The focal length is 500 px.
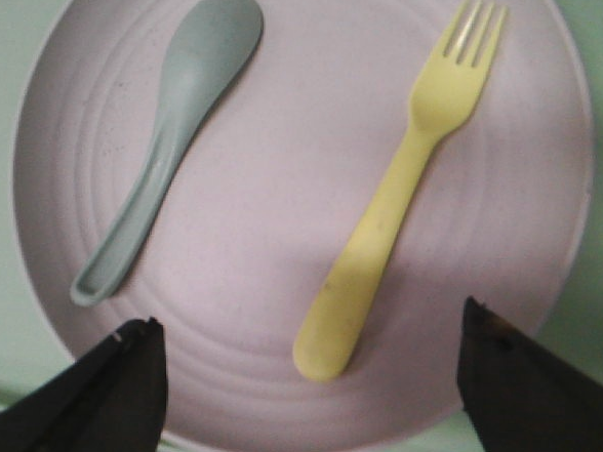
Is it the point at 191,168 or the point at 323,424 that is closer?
the point at 323,424

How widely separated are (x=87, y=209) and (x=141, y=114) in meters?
0.049

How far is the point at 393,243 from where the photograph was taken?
0.663 ft

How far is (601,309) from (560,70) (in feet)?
0.296

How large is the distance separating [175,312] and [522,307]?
13.8 cm

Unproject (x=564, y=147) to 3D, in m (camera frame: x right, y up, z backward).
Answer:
(0.093, 0.028, -0.181)

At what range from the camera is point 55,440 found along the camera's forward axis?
0.072 m

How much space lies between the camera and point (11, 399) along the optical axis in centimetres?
23.2

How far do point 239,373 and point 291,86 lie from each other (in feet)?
0.409

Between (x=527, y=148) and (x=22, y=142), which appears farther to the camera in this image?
(x=22, y=142)

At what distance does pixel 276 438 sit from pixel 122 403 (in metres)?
0.102

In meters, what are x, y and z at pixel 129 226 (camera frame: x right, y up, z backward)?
(-0.076, 0.000, -0.223)

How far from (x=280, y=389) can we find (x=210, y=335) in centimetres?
3.9

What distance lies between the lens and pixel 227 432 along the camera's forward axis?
18.6cm

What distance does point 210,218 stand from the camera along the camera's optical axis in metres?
0.222

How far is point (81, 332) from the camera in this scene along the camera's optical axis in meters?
0.204

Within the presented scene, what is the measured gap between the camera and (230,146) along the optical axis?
0.224 meters

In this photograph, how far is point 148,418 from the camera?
106mm

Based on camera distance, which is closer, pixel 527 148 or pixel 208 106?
pixel 527 148

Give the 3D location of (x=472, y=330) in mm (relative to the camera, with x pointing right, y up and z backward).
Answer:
(36, -22, -108)

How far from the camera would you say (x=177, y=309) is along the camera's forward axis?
220 mm
